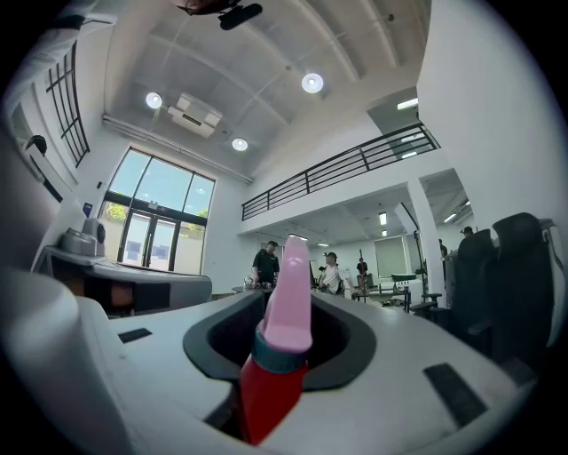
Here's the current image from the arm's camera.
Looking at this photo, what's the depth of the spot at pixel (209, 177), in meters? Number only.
4.127
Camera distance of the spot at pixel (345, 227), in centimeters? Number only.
409.0
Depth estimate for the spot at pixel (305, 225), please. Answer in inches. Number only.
158.9
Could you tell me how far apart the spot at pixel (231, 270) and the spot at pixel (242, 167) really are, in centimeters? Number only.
378.3
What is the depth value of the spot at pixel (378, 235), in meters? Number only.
4.965
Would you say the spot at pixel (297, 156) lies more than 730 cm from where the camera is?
nope
